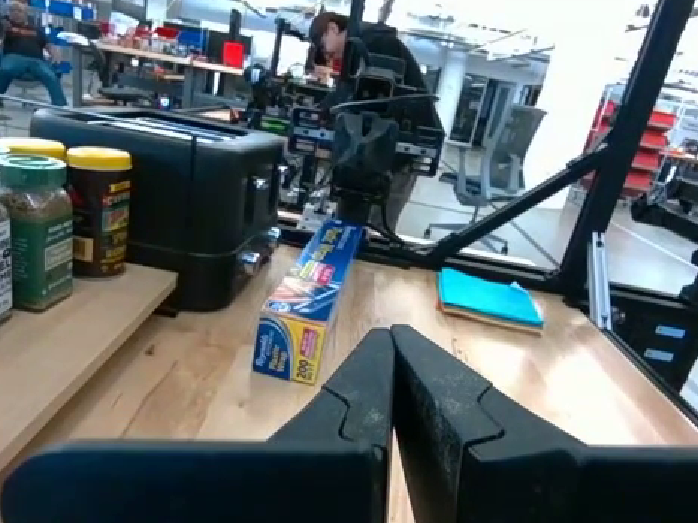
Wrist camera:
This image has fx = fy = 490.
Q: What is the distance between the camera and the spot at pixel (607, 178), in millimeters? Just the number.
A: 724
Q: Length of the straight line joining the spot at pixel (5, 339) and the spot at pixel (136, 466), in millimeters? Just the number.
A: 353
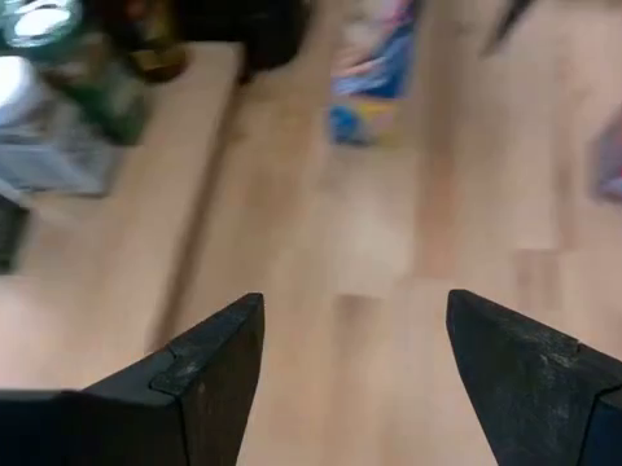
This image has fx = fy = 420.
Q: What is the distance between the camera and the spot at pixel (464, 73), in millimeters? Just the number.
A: 399
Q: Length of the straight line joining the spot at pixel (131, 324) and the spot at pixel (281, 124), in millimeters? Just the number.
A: 221
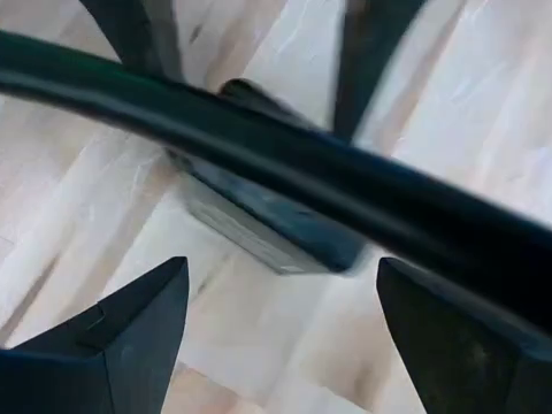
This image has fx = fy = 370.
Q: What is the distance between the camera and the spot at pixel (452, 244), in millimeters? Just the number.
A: 47
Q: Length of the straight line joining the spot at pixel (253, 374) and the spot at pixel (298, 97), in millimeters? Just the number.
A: 140
